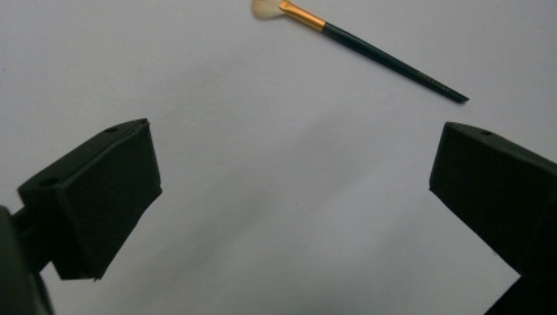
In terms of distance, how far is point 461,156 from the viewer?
8.1cm

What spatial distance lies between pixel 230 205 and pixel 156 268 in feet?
0.15

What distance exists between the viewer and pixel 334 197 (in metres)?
0.16

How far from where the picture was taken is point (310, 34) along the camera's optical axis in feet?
0.66

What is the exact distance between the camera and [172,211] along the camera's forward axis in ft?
0.50

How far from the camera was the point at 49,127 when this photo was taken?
0.527ft

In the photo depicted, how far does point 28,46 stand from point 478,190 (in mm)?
247

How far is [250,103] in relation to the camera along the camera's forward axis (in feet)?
0.58

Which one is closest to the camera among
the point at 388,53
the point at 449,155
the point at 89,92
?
the point at 449,155

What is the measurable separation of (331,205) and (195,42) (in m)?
0.14

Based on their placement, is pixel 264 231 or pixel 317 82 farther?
pixel 317 82

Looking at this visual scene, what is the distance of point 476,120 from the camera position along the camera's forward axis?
0.616ft

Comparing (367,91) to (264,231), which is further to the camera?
(367,91)

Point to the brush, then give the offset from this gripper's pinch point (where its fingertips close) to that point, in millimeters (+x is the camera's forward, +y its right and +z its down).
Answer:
(368, 49), offset (87, 57, -70)

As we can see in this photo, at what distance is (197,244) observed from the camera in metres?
0.15

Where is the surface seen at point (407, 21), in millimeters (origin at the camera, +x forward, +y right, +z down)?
(212, 97, -102)

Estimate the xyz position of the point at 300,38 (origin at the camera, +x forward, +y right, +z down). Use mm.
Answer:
(198, 15, -83)

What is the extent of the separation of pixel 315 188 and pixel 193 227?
0.07 m
